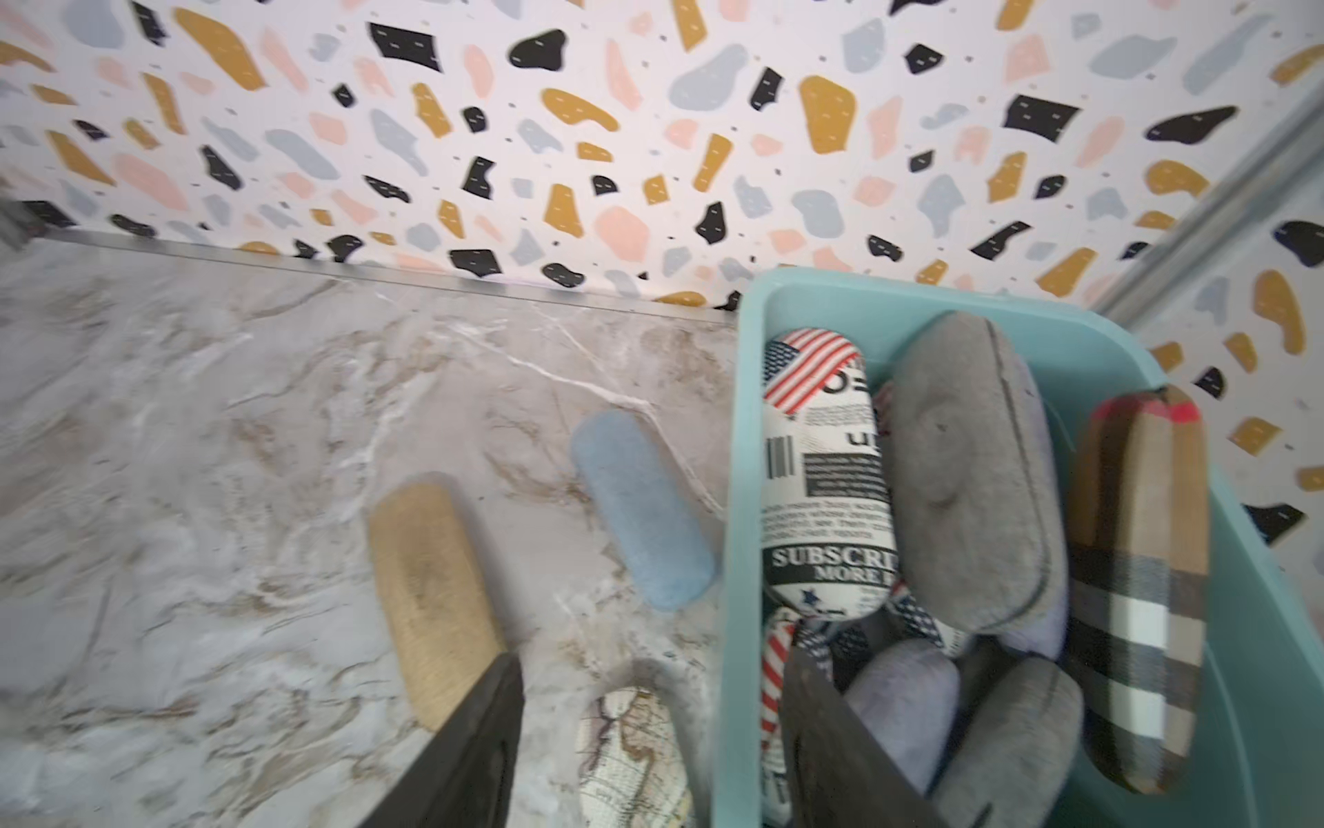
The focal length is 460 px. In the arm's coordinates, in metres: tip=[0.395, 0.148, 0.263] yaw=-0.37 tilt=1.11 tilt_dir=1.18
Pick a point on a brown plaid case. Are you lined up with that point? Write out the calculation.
Brown plaid case: pixel (1138, 501)
Spot straight below the gripper: (641, 749)
Offset right in the image: about 0.203 m
Offset up in the image: about 0.073 m
Image right, in the arm's axes = (cos(yaw), sin(yaw)) = (cos(-0.37), sin(-0.37)) = (0.932, -0.362)
Image up, in the arm's axes = (-sin(yaw), cos(yaw)) = (0.362, 0.932)
Move = offset right * image right + offset up * image up = 0.203 * (0.932, -0.362) + 0.073 * (0.362, 0.932) = (0.216, -0.005) m
Target = tip + move = (0.395, 0.148) + (0.216, -0.005) = (0.611, 0.143) m
Length of the move = sqrt(0.216^2 + (-0.005)^2) = 0.216 m
Lined up (within 0.02 m)? 0.216 >= 0.02, so no
